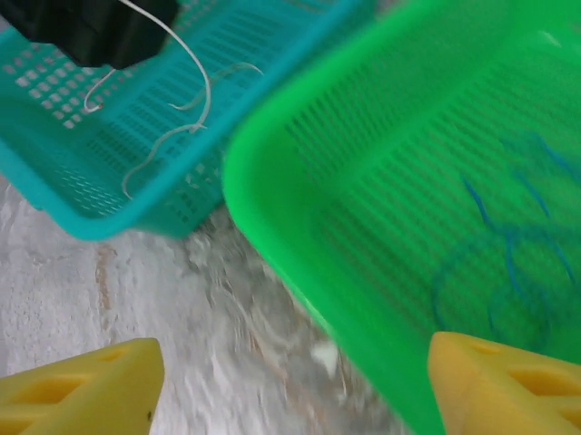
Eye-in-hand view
**The green basket at pixel x=404, y=181: left or right of the hand?
A: right
B: left**
A

**How far must I translate sideways so my jaws align with the teal basket at pixel x=251, y=32?
A: right 4.8 cm
B: left 4.8 cm**
B

**find the forward offset of the teal basket at pixel x=251, y=32 from the fingertips along the gripper's axis
A: 18.2 cm
B: 40.1 cm
C: 88.2 cm**
B

**how far forward must the claw go to be level with the green basket at pixel x=404, y=181
A: 6.1 cm
B: 3.3 cm
C: 11.3 cm
D: 21.0 cm**
D

